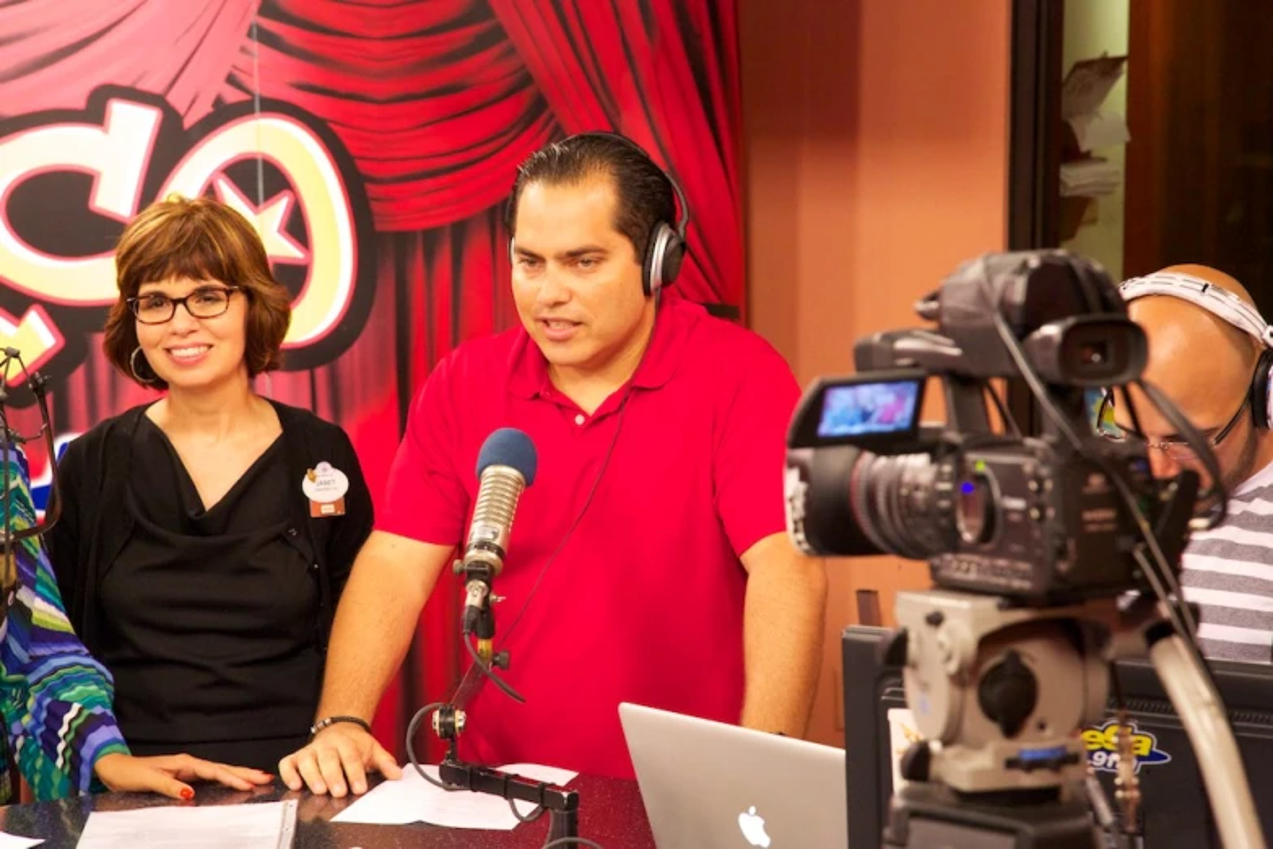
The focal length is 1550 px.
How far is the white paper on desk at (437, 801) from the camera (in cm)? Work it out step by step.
Edges: (330, 820), (576, 774)
True size across the view ≈ 34.1 cm
Size in the image = √((576 - 330)² + (820 - 774)²) = 250 px
Distance = focal length · true size / size in the image = 1550 · 34.1 / 250 = 211.4 cm
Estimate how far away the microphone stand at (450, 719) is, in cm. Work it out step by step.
Edges: (466, 571), (572, 848)
True size across the view ≈ 32.8 cm
Size in the image = √((572 - 466)² + (848 - 571)²) = 297 px
Distance = focal length · true size / size in the image = 1550 · 32.8 / 297 = 171.2 cm
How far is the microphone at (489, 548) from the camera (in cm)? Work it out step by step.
Edges: (515, 428), (464, 635)
True size across the view ≈ 24.9 cm
Size in the image = √((515 - 464)² + (635 - 428)²) = 213 px
Distance = focal length · true size / size in the image = 1550 · 24.9 / 213 = 181.2 cm
